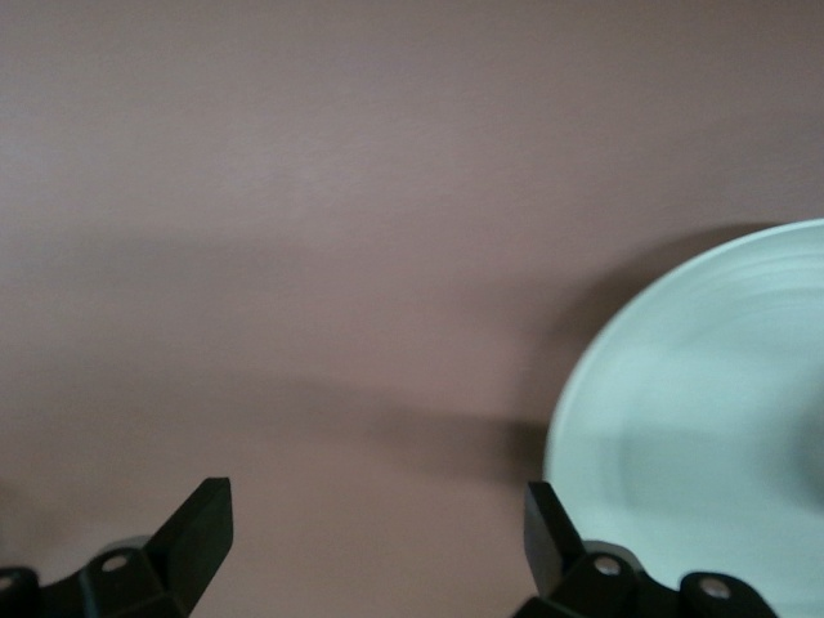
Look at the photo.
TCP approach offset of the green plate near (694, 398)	3 in
